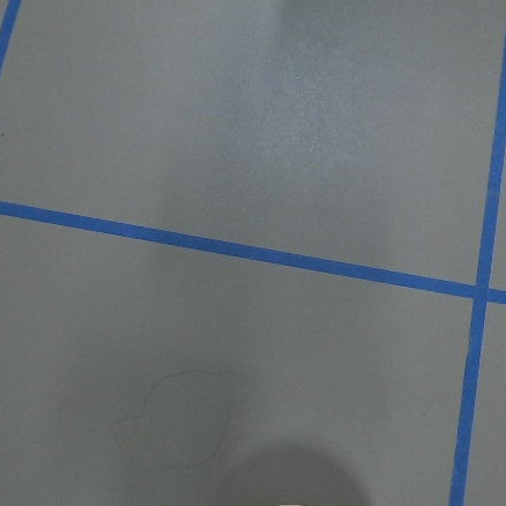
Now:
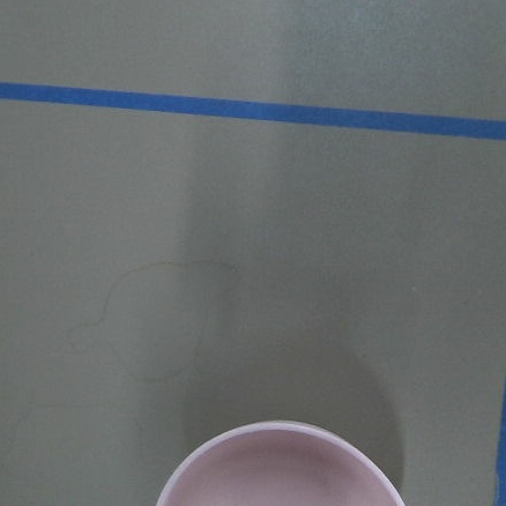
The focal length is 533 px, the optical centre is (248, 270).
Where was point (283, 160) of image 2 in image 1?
[291, 295]
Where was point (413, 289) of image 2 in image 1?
[384, 402]
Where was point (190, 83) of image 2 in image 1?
[221, 231]
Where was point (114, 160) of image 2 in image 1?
[157, 284]
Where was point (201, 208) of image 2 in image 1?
[225, 328]
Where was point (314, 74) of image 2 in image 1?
[317, 233]
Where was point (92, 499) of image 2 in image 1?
out of view
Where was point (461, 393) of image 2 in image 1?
[419, 485]
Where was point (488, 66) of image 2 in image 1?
[441, 240]
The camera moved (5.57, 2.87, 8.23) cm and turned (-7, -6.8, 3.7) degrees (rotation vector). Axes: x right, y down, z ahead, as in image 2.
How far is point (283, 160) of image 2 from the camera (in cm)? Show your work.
Same point in image 1: (291, 295)
Lens distortion: small
Corrected for the turn = (291, 295) rotated by (7, 6.8, -3.7) degrees = (355, 225)
Disparity in x = 355 - 283 = 72 px
Pixels from centre = 355 - 248 = 107 px
Depth = (focal length × move right - pixels from centre × move ahead) / disparity = (533 × 5.57 - 107 × 8.23) / 72 = (2968.81 - 880.61) / 72 = 2088.2 / 72 = 29.0 cm
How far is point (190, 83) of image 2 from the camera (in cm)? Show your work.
Same point in image 1: (221, 231)
Lens distortion: small
Corrected for the turn = (221, 231) rotated by (7, 6.8, -3.7) degrees = (280, 164)
Disparity in x = 280 - 190 = 90 px
Pixels from centre = 280 - 248 = 32 px
Depth = (focal length × move right - pixels from centre × move ahead) / disparity = (533 × 5.57 - 32 × 8.23) / 90 = (2968.81 - 263.36) / 90 = 2705.45 / 90 = 30.1 cm
